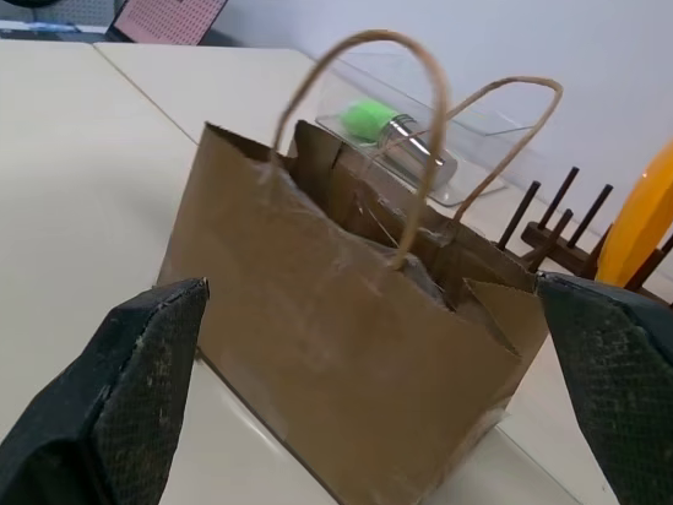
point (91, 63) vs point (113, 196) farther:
point (91, 63)
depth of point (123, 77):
58.5 cm
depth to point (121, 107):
52.2 cm
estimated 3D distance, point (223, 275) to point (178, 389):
18.1 cm
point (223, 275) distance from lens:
26.1 cm
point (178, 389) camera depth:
8.4 cm
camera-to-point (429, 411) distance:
20.8 cm
